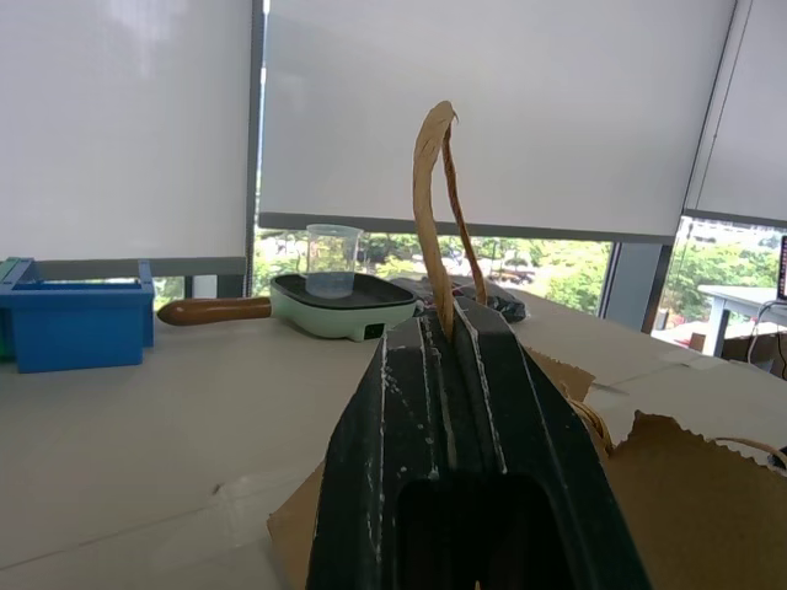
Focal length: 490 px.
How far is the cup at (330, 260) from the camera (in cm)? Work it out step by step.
Real size ≈ 6.4 cm
Edges: (308, 260), (355, 262)
Apparent size = √((355 - 308)² + (262 - 260)²) = 47 px
Distance from the camera = focal length · real size / apparent size = 490 · 6.4 / 47 = 66.7 cm
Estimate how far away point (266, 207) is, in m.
0.809
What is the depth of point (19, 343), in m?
0.434
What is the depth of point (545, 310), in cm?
85.9
